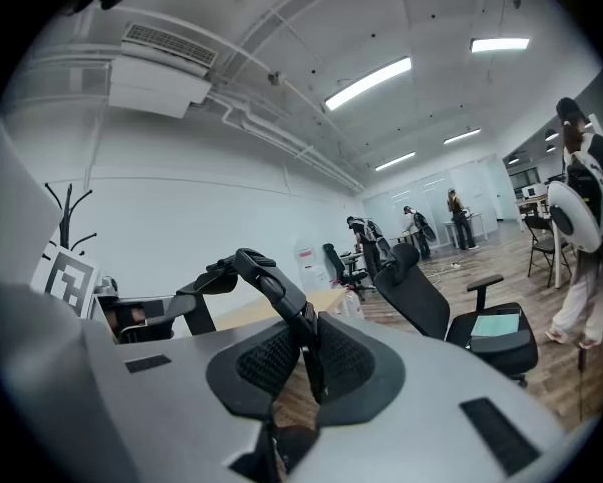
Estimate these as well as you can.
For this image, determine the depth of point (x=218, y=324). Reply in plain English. It's about 1144 mm away.
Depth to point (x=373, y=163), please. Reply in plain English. It's 4709 mm away.
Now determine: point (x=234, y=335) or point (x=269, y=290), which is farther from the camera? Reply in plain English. Point (x=269, y=290) is the farther one.
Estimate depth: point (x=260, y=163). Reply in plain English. I'd say 2336 mm.
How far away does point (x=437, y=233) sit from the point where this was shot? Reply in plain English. Maybe 3722 mm.
